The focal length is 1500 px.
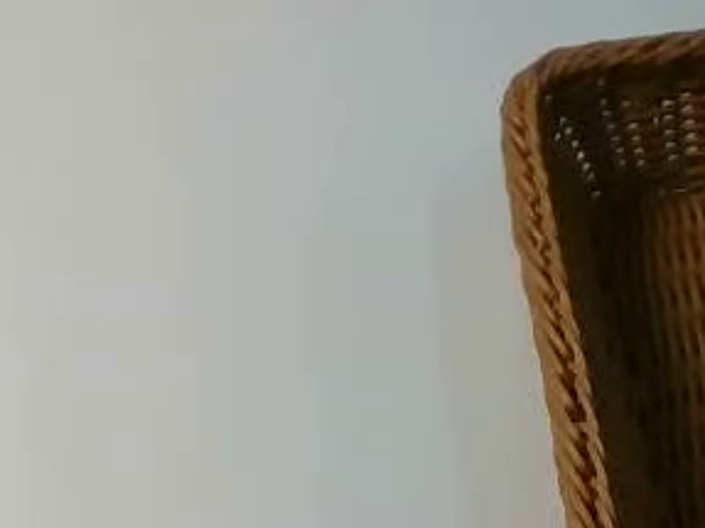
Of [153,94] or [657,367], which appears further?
[153,94]

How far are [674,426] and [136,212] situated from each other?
263 millimetres

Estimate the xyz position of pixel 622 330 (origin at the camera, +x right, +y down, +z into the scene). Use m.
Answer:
(0.103, 0.025, 0.569)

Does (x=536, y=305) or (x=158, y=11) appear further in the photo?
(x=158, y=11)

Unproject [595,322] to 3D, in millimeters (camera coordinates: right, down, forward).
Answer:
(89, 21, 552)

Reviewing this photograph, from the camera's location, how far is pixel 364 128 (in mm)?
694

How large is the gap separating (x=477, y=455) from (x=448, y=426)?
18 mm

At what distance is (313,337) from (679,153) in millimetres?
167

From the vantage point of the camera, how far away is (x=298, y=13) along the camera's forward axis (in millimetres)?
768

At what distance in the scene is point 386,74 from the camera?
721mm

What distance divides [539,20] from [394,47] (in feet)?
0.233

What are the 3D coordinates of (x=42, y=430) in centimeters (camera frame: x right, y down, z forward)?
(-11.7, 6.4, 58.7)

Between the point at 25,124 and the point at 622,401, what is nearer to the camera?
the point at 622,401

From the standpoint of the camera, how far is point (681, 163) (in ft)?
2.026

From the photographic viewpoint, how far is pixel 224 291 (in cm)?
63.0

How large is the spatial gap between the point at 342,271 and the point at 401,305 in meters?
0.034

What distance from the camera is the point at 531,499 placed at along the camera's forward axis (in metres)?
0.527

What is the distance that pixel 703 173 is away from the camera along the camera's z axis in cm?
61.9

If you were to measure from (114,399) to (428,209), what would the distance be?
0.155m

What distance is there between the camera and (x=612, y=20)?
729mm

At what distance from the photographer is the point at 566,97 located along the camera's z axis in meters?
0.597
